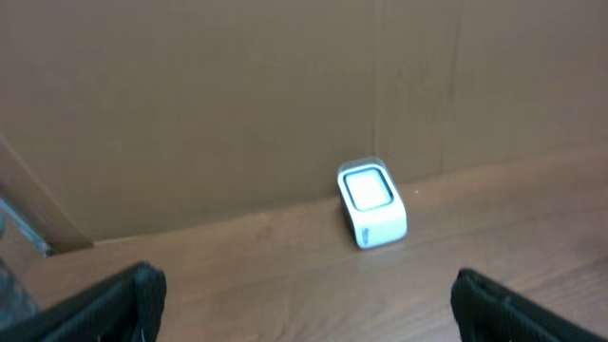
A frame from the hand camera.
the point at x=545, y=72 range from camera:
54.8 cm.
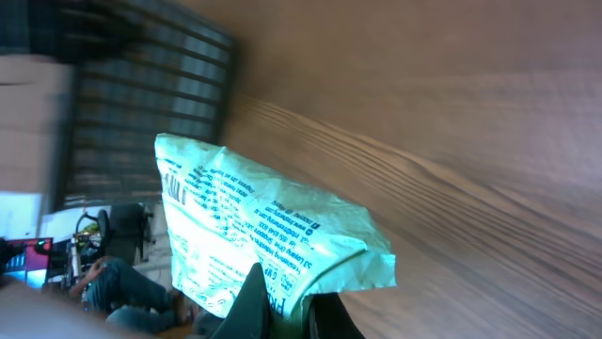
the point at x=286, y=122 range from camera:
46.3 cm.
